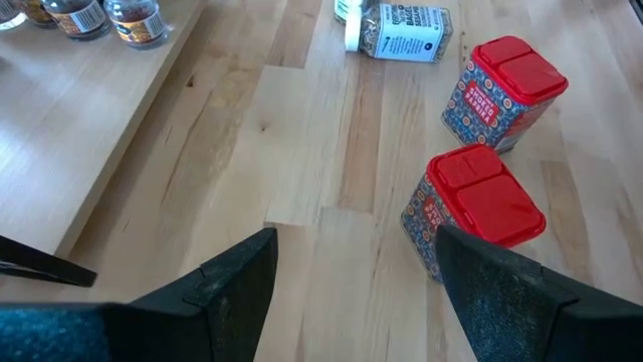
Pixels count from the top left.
Which direction, left or right, is a sideways-moving arm going if it passes over the red lid at (494,210) before the small jar at (135,14)?

Left.

Reading the photo left to right like a line of English text, do you come to the red paprika tin at (509,85) before or after the photo's centre?

After.

If someone wrongly assumed the red lid at (494,210) and the small jar at (135,14) were equally far from the camera, would they underestimate or overestimate how big the red lid at (494,210) is compared with the small jar at (135,14)?

Overestimate.

To move the view from the small jar at (135,14) over to the red lid at (494,210), should the camera pan right or left?

Right.

